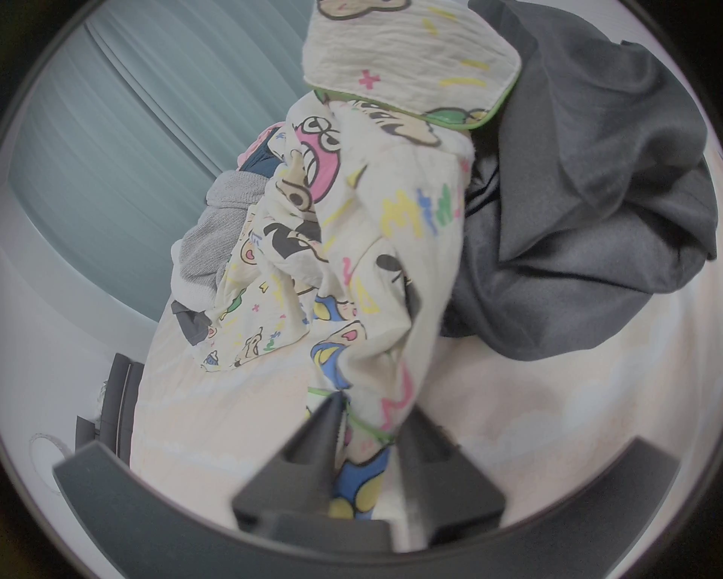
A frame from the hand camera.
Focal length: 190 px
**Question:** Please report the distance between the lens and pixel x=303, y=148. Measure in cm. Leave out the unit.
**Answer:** 7.7

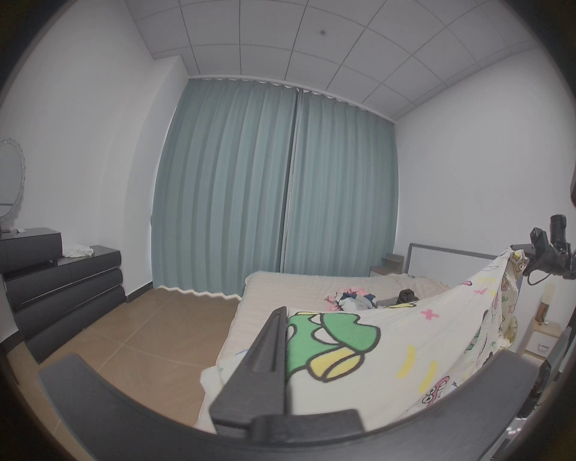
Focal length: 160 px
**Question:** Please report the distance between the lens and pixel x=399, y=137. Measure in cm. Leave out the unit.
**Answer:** 197.5

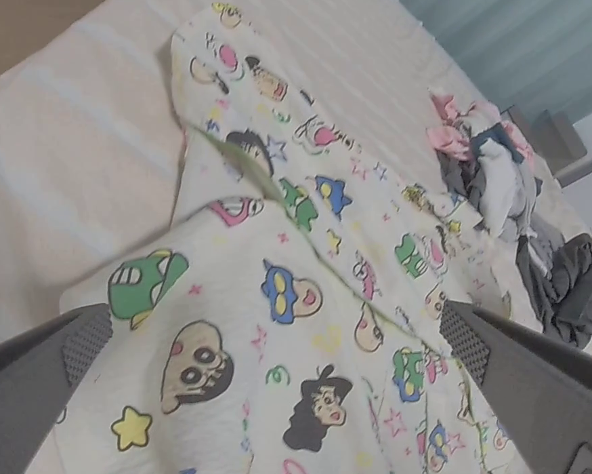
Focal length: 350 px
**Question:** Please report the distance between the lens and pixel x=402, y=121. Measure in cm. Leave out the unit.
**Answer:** 56.7

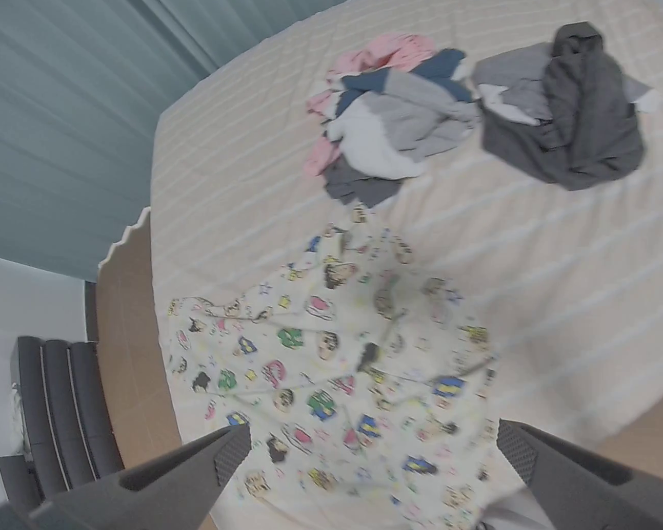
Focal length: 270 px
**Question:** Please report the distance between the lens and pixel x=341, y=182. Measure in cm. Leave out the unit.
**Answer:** 48.2

